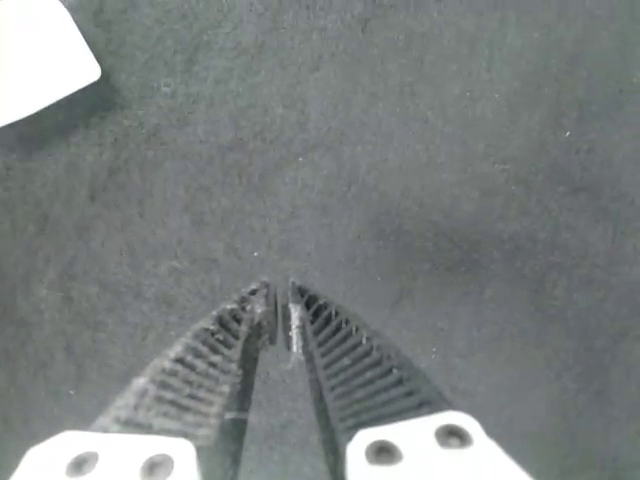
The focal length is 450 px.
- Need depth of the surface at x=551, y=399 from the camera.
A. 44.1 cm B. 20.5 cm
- B
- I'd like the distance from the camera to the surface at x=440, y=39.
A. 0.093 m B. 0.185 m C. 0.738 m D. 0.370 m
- B
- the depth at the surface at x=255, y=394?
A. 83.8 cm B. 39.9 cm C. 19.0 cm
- C
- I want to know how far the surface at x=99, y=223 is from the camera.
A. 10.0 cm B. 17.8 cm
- B
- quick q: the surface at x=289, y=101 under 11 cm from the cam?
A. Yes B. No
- B
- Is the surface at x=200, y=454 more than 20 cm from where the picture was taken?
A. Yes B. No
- B
